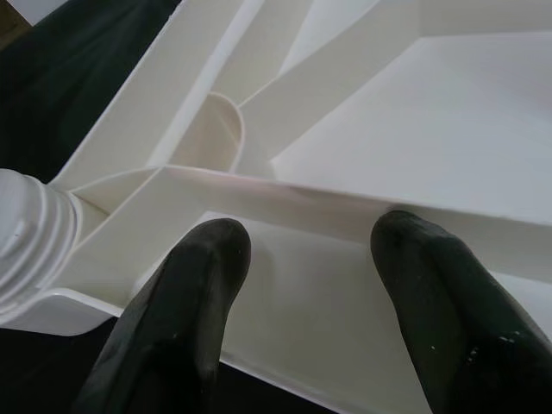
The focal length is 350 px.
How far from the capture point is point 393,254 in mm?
82

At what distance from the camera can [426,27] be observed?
0.18 meters

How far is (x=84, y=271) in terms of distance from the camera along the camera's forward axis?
0.407 ft

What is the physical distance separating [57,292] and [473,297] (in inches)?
4.51

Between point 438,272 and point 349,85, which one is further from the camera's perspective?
point 349,85

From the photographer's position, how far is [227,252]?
0.263 ft

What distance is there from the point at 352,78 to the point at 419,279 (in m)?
0.13

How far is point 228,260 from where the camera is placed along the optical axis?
0.264 feet

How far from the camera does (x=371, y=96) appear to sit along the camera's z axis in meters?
0.17

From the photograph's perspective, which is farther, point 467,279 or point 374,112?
point 374,112

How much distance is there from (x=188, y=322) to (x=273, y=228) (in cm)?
7.7

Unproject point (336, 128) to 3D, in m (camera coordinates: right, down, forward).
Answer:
(0.027, -0.036, 0.167)

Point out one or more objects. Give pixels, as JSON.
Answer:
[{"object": "rim wall", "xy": [293, 207]}]

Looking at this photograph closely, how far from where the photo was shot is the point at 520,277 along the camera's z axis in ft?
0.33

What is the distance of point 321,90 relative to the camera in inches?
6.54

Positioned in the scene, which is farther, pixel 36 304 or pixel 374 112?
pixel 374 112

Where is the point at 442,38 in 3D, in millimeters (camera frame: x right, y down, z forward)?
(81, -84, 178)
